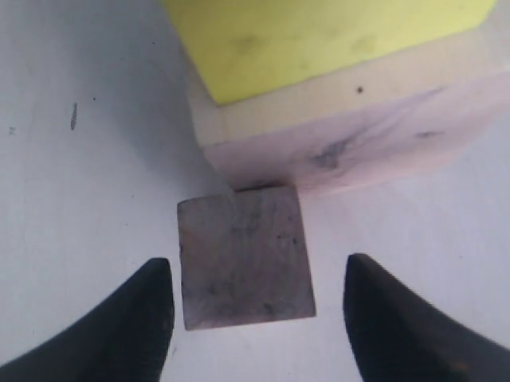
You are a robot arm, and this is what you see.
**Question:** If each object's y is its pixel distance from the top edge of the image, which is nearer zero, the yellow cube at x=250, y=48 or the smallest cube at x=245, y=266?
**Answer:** the yellow cube

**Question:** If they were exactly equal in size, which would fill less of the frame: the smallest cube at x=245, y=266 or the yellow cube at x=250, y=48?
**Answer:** the smallest cube

